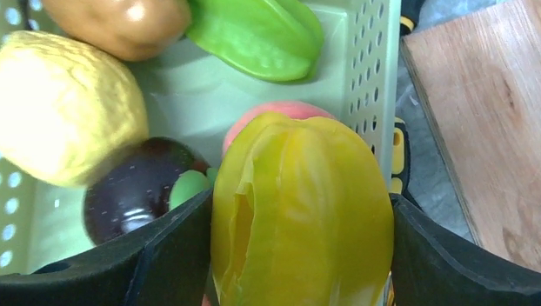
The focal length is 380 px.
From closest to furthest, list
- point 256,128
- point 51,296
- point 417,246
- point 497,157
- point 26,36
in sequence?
point 51,296, point 417,246, point 256,128, point 26,36, point 497,157

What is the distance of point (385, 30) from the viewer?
181 millimetres

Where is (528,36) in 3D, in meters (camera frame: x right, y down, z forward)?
(0.186, -0.084, 0.251)

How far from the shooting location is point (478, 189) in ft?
0.806

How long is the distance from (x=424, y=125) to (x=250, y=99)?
0.124m

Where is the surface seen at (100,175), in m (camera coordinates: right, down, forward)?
(-0.086, 0.011, 0.203)

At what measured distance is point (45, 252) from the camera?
0.821 feet

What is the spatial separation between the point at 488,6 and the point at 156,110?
0.793 ft

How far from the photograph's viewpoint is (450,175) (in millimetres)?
253

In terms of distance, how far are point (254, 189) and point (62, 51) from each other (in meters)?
0.142

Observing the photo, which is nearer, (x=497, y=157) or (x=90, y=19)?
(x=90, y=19)

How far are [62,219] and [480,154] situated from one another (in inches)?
10.96

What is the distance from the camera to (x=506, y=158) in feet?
0.809

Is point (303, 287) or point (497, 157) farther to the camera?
point (497, 157)

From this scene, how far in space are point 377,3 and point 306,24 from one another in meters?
0.041

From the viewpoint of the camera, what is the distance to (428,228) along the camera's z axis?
0.100 m

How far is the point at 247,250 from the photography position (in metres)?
0.110

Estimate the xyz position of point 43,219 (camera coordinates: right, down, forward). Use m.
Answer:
(-0.140, 0.041, 0.251)

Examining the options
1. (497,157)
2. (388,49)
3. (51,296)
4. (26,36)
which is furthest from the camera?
(497,157)

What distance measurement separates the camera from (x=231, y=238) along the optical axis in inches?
4.54

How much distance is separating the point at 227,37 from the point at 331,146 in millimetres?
130

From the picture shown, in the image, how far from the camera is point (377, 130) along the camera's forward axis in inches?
7.17

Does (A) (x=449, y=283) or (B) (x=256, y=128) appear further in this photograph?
(B) (x=256, y=128)
